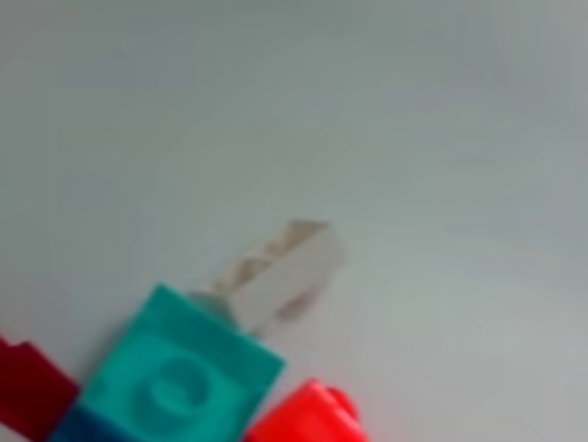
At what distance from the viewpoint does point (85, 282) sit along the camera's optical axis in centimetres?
24.9

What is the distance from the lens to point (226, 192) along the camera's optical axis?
268 mm

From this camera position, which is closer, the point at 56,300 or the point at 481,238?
the point at 56,300

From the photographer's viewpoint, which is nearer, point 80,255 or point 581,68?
point 80,255

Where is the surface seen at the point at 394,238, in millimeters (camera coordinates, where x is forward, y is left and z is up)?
(275, -23, -4)

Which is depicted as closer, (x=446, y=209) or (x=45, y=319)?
(x=45, y=319)

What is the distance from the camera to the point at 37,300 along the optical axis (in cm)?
24.5

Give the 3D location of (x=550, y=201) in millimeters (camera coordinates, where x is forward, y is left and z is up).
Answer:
(291, -61, 5)

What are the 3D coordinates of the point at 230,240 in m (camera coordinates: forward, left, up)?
(0.263, 0.014, -0.004)

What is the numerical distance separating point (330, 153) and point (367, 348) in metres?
0.05

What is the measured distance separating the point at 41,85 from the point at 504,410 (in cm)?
12.6

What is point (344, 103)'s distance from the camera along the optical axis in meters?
0.29

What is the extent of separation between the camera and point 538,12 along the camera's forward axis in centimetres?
31.8

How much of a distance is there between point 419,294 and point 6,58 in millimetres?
109

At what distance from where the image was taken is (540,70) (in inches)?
12.17

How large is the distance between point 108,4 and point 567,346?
5.26 inches

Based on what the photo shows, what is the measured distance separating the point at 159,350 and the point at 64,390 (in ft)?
0.07

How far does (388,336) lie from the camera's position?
264mm

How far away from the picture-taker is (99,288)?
0.818ft

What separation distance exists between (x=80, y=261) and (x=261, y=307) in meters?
0.04

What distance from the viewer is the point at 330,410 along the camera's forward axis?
24.0cm
